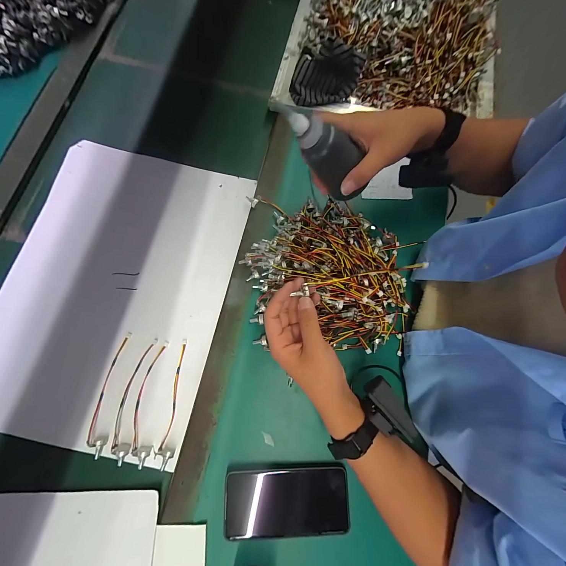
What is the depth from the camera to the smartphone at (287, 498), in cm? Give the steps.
Edges: (224, 506), (348, 498)
True span across the view ~ 16.7 cm
Span in pixels = sqrt((348 - 224)**2 + (506 - 498)**2) = 124 px
Focal length ~ 250 px
Depth = focal length * true span / span in pixels = 250 * 16.7 / 124 = 33.7 cm
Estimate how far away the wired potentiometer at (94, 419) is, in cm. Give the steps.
Edges: (125, 336), (97, 458)
True span across the view ~ 18.8 cm
Span in pixels = sqrt((125 - 97)**2 + (458 - 336)**2) = 125 px
Depth = focal length * true span / span in pixels = 250 * 18.8 / 125 = 37.6 cm
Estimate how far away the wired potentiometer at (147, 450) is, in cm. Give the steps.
Edges: (158, 349), (140, 469)
True span across the view ~ 18.2 cm
Span in pixels = sqrt((158 - 140)**2 + (469 - 349)**2) = 121 px
Depth = focal length * true span / span in pixels = 250 * 18.2 / 121 = 37.6 cm
